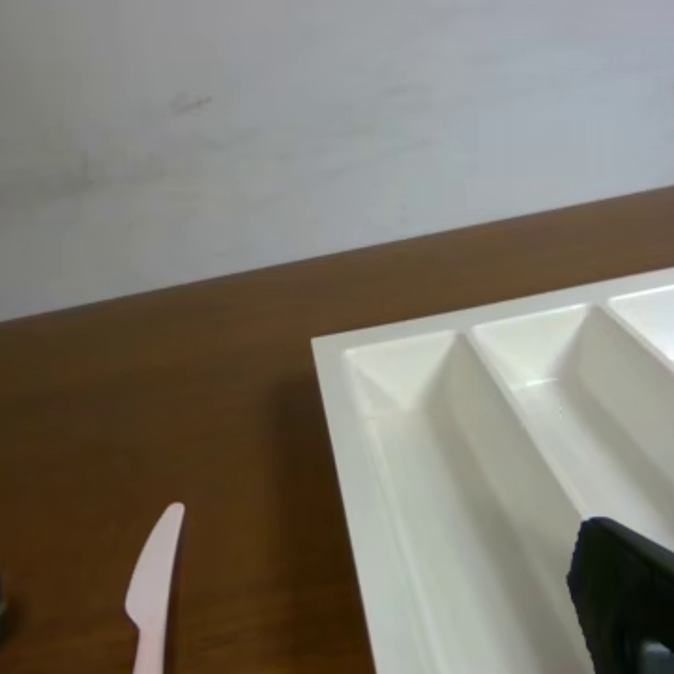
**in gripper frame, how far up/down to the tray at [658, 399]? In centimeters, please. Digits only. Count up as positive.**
-9.4

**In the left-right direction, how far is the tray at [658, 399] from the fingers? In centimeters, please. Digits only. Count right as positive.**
19.2

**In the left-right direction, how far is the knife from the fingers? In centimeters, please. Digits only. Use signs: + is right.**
-6.9

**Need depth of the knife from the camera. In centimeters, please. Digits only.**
29.9

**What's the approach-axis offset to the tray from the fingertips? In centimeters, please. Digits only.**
19.6

